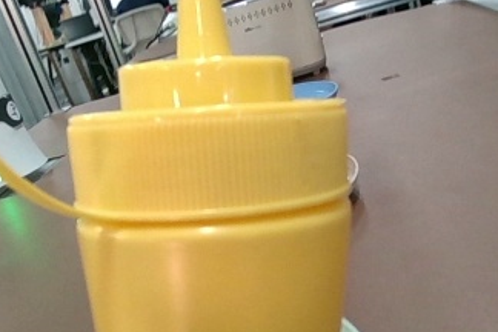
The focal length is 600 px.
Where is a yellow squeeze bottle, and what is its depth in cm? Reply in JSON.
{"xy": [214, 248], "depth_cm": 8.7}
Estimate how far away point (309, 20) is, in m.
1.14
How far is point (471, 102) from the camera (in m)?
0.77
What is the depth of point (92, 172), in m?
0.09
